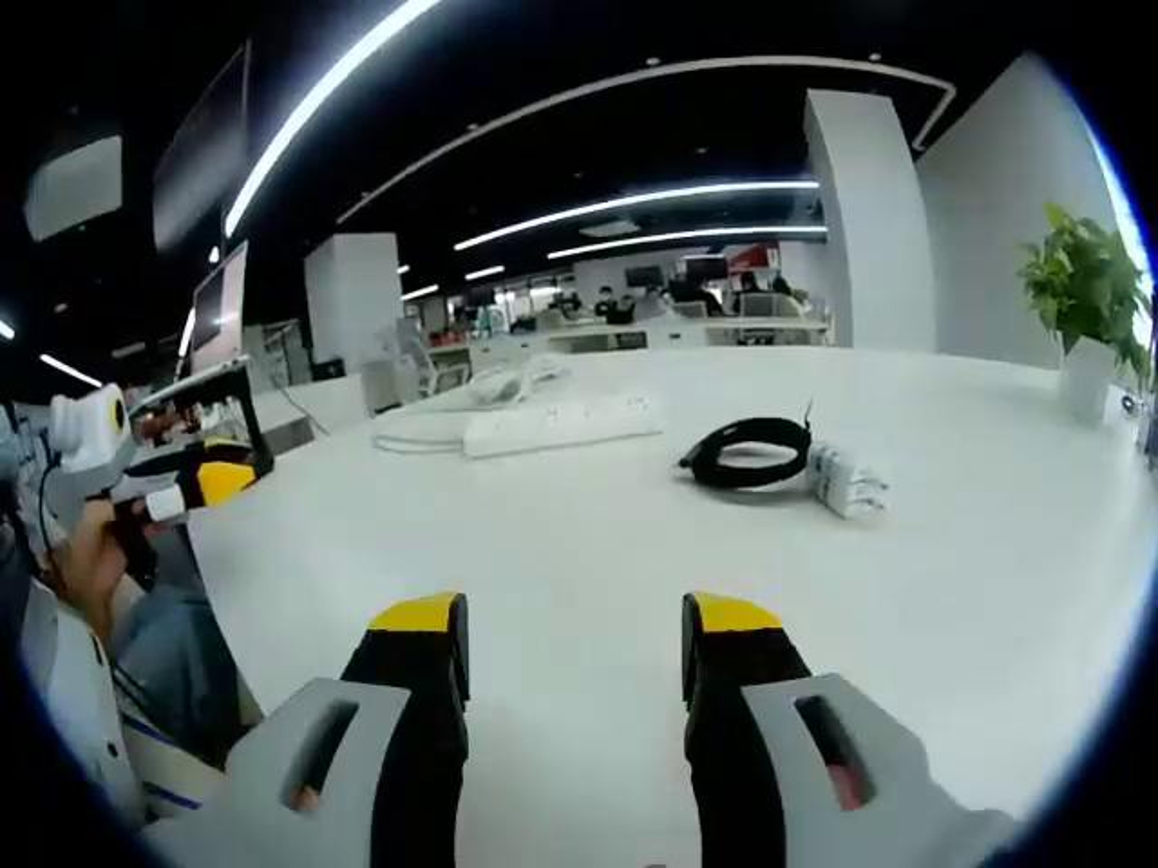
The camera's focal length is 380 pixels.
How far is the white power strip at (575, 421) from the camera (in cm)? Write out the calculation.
Actual size ≈ 20.2 cm
Opposite edges: (466, 436), (659, 410)
Size in pixels = √((659 - 466)² + (436 - 410)²) = 195 px
Distance from the camera = focal length · actual size / size in pixels = 380 · 20.2 / 195 = 39.4 cm
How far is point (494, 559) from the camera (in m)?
0.214
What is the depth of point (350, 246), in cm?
389.1
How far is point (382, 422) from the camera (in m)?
0.634
